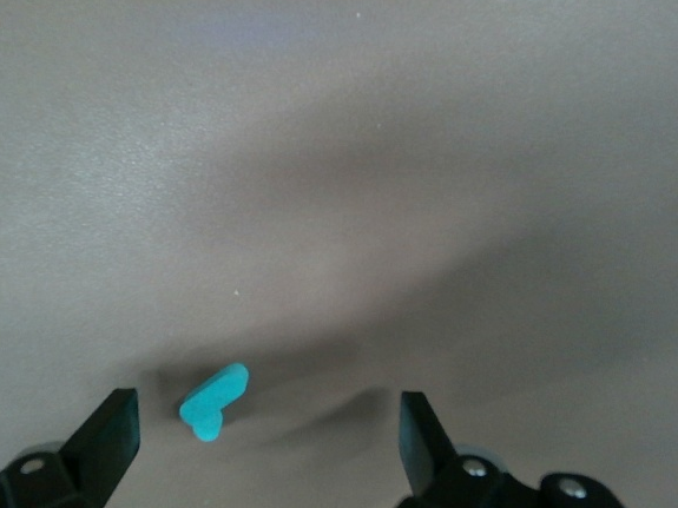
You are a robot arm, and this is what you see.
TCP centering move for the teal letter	2 centimetres to the left; 1 centimetre up
